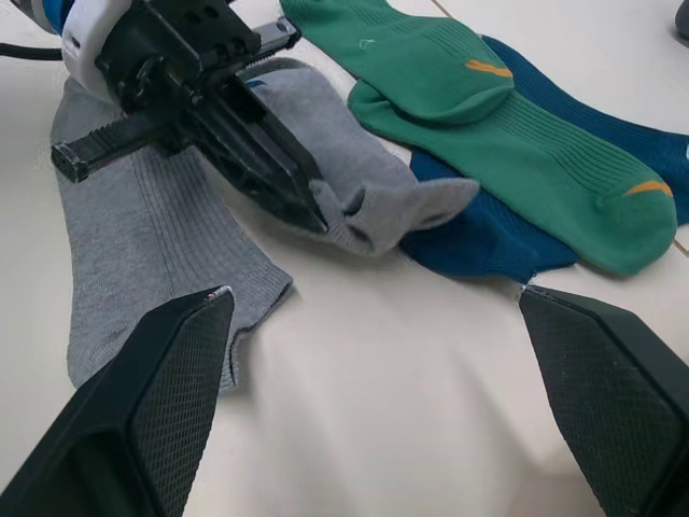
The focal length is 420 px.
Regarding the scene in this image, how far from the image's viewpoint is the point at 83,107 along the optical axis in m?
0.246

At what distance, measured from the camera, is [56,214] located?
0.211 m

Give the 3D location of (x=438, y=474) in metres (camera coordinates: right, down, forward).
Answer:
(0.038, 0.086, 0.166)

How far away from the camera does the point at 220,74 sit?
17.5 cm

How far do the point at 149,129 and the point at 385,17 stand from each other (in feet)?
0.769

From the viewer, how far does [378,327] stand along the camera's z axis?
197mm

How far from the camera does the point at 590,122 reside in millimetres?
294

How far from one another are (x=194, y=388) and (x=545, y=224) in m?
0.217

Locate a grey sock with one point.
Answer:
(373, 182)

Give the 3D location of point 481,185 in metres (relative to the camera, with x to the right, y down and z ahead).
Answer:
(0.082, -0.043, 0.249)

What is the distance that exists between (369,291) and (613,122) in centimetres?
22.9

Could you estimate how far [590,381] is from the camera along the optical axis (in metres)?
0.074

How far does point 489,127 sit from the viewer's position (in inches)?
10.59

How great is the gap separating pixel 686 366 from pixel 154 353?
8.2 centimetres

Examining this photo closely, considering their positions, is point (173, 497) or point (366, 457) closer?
point (173, 497)

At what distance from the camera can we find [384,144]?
0.875 feet

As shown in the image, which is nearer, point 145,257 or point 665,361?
point 665,361
